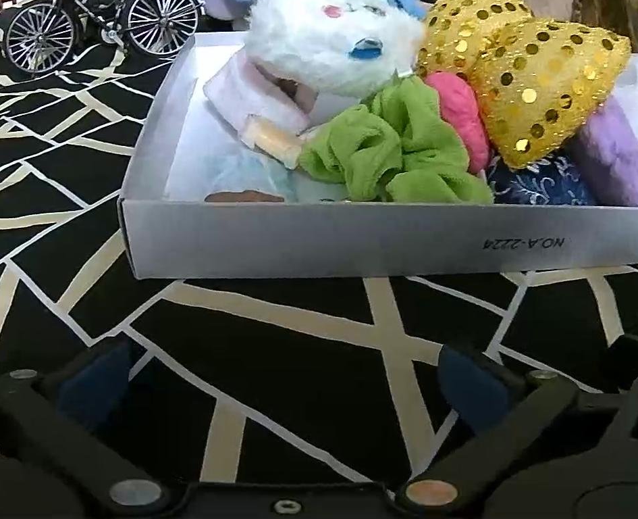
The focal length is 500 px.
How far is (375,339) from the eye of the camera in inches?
6.61

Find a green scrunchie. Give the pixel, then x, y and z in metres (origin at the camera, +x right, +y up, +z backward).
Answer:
(391, 151), at (0.028, 0.041, -0.190)

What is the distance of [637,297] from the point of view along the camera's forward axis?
188 mm

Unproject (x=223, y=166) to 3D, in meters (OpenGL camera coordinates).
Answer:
(-0.044, 0.043, -0.228)

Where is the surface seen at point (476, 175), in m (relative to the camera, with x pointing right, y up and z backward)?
(0.068, 0.035, -0.208)

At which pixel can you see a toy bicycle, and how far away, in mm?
[101, 8], 367 mm

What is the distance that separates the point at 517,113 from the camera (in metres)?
0.19

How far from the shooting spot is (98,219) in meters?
0.20

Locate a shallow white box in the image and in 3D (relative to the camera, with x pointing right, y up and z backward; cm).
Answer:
[424, 244], at (3.8, 0.5, -18.0)

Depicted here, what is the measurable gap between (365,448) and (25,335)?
0.12m

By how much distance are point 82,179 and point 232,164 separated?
0.08m

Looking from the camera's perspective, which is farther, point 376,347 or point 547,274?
point 547,274

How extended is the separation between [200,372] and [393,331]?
0.216ft

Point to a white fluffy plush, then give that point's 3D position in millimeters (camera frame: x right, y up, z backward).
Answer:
(329,42), at (5, 88, -192)

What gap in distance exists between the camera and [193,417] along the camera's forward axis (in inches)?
5.50

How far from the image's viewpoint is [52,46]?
359 millimetres

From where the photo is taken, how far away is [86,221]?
204 millimetres

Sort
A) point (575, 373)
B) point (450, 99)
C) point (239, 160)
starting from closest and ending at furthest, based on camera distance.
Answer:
point (575, 373), point (450, 99), point (239, 160)

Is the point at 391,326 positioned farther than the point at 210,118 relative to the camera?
No

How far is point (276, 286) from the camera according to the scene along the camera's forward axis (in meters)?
0.18

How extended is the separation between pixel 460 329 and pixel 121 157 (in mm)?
188
